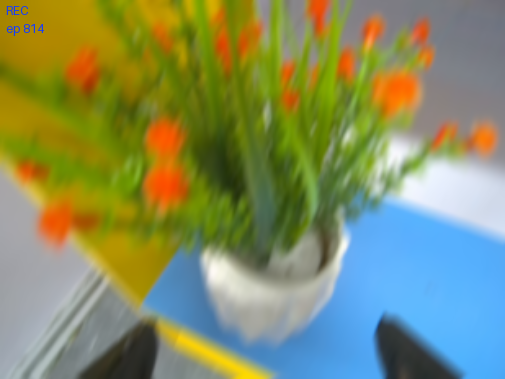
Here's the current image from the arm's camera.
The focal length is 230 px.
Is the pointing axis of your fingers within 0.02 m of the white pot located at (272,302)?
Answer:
yep
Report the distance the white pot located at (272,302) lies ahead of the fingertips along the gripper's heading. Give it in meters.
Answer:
0.02 m
